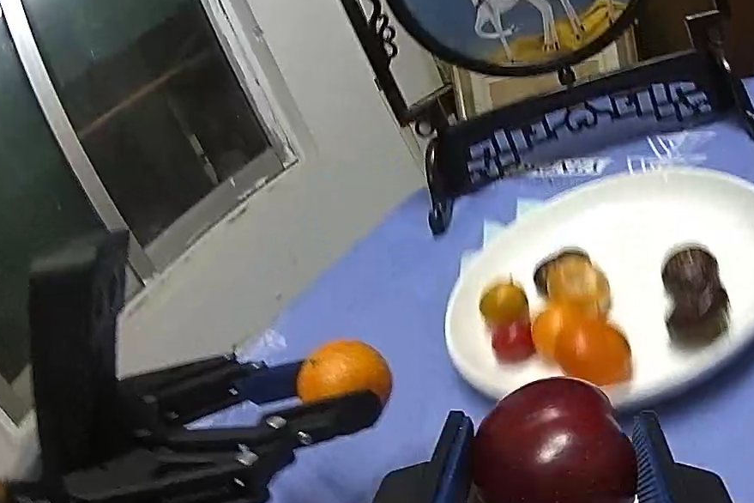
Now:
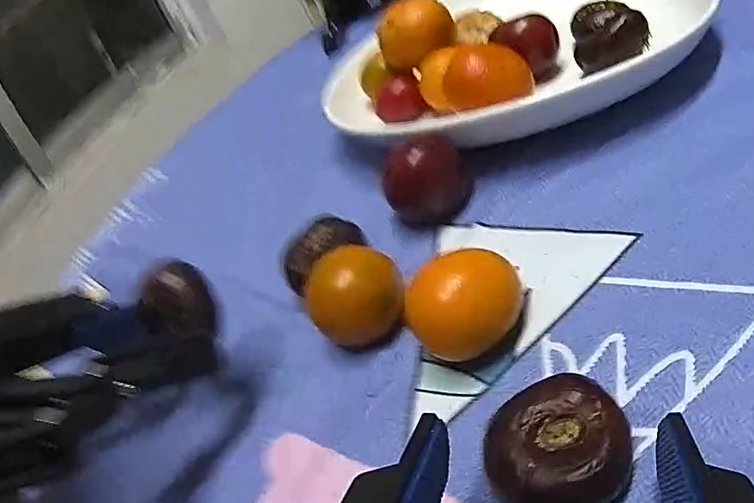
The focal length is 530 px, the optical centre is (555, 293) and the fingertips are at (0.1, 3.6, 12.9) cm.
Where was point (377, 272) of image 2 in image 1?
out of view
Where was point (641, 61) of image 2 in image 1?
[726, 338]
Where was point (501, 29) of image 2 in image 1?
[602, 290]
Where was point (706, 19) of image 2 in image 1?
out of view
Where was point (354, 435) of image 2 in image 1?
out of view
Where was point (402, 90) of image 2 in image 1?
[516, 336]
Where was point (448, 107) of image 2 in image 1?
[557, 360]
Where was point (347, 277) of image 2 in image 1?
out of view
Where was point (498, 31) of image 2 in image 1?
[600, 292]
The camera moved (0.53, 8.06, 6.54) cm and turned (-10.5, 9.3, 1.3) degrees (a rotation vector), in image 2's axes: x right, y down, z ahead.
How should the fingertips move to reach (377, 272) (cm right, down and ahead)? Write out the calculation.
In image 1: out of view, so can't triangulate
Estimated depth ≈ 18.3 cm
Right of the camera ≈ -6.4 cm
Down from the camera ≈ -0.8 cm
From the fingertips = (right, down, depth) − fingertips = (-6.4, -0.8, 18.3) − (0.1, 3.6, 12.9) = (-6.5, -4.4, 5.4) cm
Between the fingers? no
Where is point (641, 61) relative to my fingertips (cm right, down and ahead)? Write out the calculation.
In image 1: (726, 338)
Lens distortion: too large to triangulate
Estimated depth ≈ 21.7 cm
Right of the camera ≈ 3.8 cm
Down from the camera ≈ -10.3 cm
From the fingertips = (right, down, depth) − fingertips = (3.8, -10.3, 21.7) − (0.1, 3.6, 12.9) = (3.7, -13.9, 8.8) cm
Between the fingers? no
